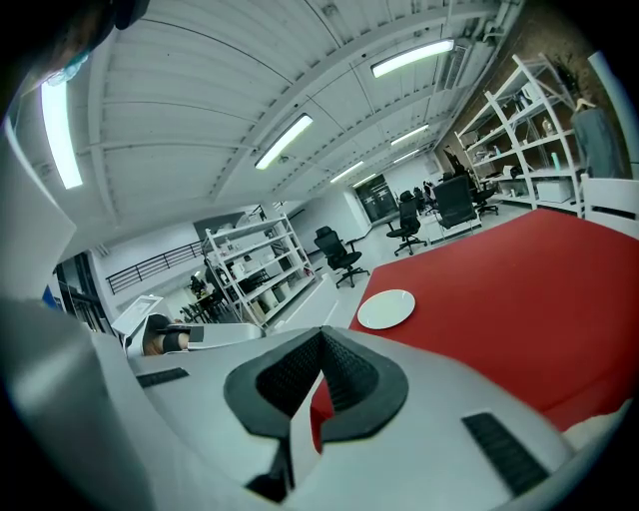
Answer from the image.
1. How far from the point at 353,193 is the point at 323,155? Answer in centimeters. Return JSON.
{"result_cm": 105.9}
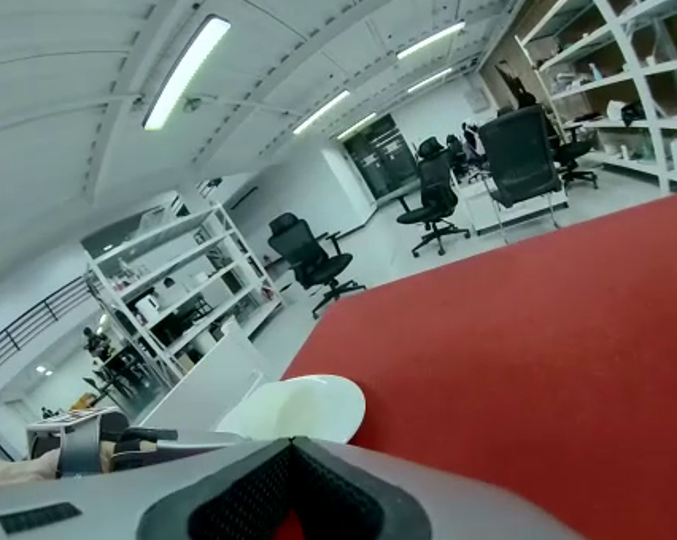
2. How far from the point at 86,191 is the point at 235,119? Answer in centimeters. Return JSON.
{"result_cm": 113.9}
